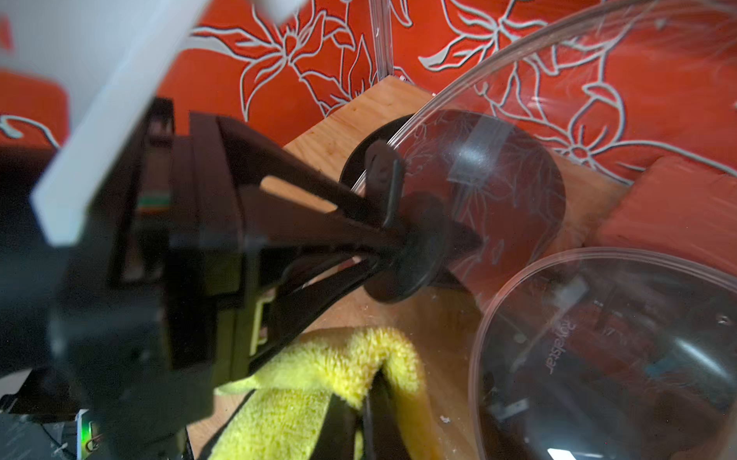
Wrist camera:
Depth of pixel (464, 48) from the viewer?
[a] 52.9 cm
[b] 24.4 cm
[a] 52.9 cm
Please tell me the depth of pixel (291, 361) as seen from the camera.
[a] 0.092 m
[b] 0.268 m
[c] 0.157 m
[a] 0.092 m
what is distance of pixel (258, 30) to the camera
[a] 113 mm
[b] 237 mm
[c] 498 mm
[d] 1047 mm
[c] 498 mm
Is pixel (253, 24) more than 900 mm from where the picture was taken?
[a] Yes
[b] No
[b] No
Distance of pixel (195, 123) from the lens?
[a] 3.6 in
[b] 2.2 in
[a] 3.6 in
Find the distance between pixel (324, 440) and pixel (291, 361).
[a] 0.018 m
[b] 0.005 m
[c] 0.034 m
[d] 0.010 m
[c] 0.034 m
